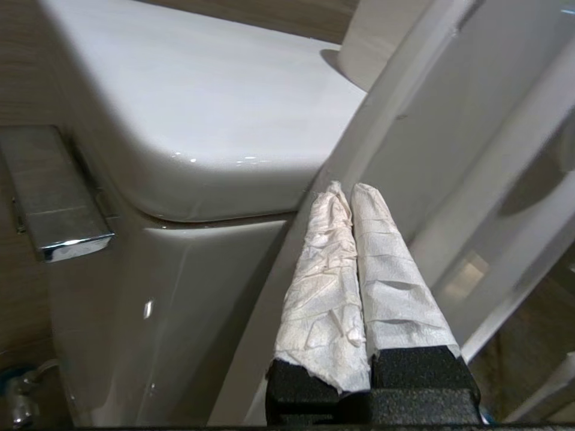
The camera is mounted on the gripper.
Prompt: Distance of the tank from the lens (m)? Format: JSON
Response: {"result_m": 0.153}

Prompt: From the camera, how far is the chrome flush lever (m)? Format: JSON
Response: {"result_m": 0.153}

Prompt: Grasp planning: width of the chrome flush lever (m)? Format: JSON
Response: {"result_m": 0.029}

